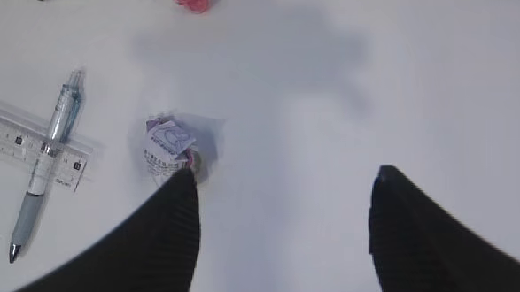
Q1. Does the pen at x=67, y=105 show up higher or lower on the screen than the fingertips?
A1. Higher.

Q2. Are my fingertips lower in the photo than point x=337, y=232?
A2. No.

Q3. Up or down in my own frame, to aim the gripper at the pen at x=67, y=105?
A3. Down.

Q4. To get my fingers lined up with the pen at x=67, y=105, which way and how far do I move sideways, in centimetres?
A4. 15.5 centimeters to the left.

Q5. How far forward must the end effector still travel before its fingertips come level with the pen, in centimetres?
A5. 19.6 centimeters.

